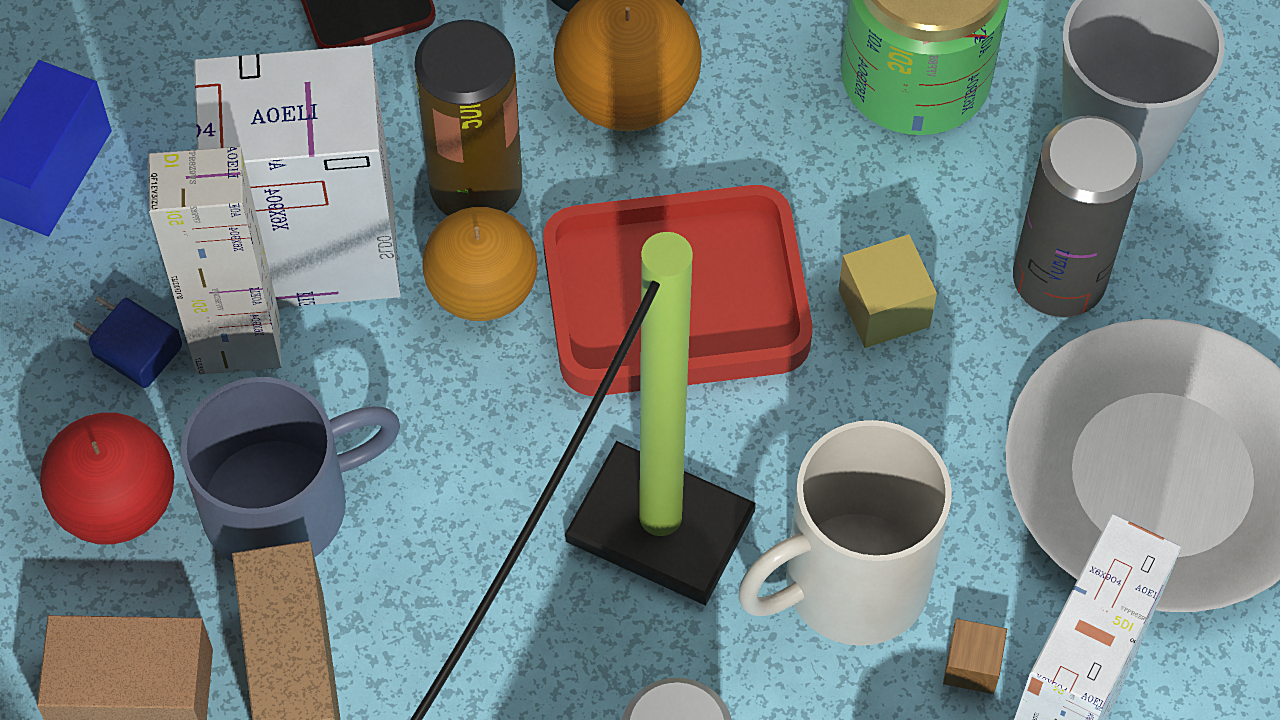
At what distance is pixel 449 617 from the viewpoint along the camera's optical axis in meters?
1.526

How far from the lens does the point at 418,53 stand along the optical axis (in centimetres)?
153.1

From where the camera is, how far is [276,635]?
4.735 feet

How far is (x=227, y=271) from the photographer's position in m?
1.491

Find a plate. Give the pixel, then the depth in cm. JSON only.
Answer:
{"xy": [1155, 454], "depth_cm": 156.6}

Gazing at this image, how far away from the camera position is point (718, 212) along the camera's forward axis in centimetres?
163.4

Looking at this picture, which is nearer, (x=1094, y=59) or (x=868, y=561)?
(x=868, y=561)

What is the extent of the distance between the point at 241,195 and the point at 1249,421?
1.831 feet

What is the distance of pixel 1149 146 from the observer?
159.8 centimetres

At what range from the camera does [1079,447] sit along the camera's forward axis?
1568mm

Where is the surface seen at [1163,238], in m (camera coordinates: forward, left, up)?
(1.632, -0.296, 0.069)

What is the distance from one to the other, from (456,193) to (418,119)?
3.24 inches

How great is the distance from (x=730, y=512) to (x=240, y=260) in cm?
29.1

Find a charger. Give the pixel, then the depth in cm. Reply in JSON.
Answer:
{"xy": [133, 341], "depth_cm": 157.5}

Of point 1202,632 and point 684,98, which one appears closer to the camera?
point 1202,632

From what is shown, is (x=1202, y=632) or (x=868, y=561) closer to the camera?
(x=868, y=561)

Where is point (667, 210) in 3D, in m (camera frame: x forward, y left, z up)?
(1.624, -0.015, 0.084)

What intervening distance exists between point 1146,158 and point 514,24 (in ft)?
1.232

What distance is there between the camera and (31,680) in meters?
1.509
